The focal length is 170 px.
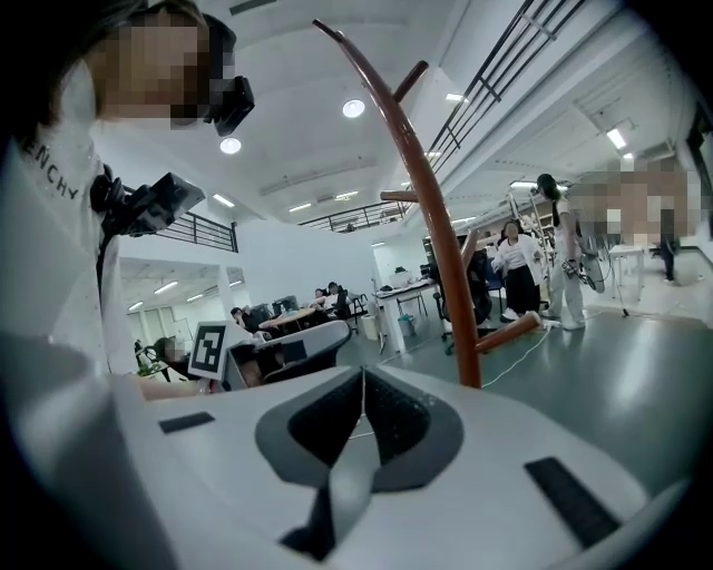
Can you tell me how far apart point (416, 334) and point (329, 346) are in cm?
269.2

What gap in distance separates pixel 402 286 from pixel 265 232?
15.640ft

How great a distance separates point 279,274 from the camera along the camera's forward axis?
481.1 cm

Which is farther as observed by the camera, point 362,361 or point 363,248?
point 363,248

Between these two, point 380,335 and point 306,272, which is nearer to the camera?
point 380,335

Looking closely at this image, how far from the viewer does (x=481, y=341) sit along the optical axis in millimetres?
183

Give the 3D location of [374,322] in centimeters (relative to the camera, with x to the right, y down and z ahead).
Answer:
(25.5, 66.8, 278.3)

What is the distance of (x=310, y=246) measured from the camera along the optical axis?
4.816 m

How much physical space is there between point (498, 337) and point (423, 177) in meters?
0.224

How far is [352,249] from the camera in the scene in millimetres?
4771

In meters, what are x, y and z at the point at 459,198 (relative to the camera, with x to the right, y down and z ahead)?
(3.186, -2.688, 4.594)

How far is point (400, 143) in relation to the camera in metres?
0.203

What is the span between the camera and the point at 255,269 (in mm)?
4882

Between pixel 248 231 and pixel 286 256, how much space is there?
5.979ft

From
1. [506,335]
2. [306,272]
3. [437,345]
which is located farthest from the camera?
[306,272]

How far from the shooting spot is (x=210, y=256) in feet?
12.522

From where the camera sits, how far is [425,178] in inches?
7.73

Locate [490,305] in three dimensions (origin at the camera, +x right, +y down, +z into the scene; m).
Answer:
(1.366, 0.239, 1.491)

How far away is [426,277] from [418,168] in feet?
7.667

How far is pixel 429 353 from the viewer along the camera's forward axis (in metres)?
1.893

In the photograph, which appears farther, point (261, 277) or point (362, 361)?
point (261, 277)

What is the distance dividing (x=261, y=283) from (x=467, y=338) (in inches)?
222.63

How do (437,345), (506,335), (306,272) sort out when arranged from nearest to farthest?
(506,335), (437,345), (306,272)
